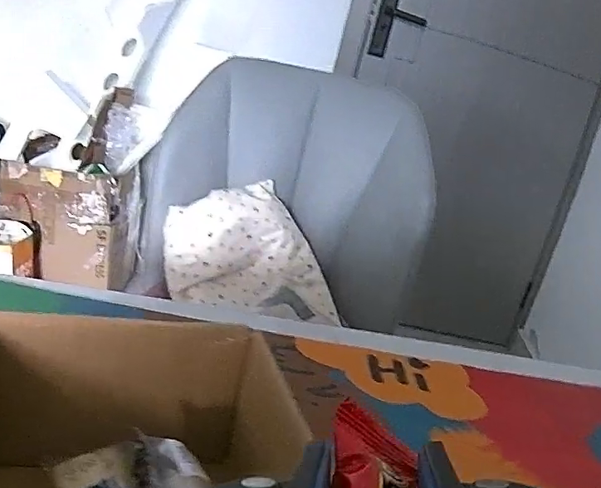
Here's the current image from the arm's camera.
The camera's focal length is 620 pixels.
<question>Estimate the camera's range to the point at <41, 135>. [cm] No need to be exact.</question>
<answer>171</answer>
<question>Verify: the point at <384, 172> has smaller depth from the camera than the point at <565, 75>.</question>
<answer>Yes.</answer>
<question>Length of the straight line joining the point at <384, 172> and the point at <214, 241> in cm? No need to be exact.</question>
<answer>31</answer>
<question>How long would a straight line from the point at <41, 135> to the point at <565, 75> be in cm? No need to be exact.</question>
<answer>163</answer>
<question>What's the camera depth reading for the point at <521, 157> in cm? No need to be exact.</question>
<answer>192</answer>
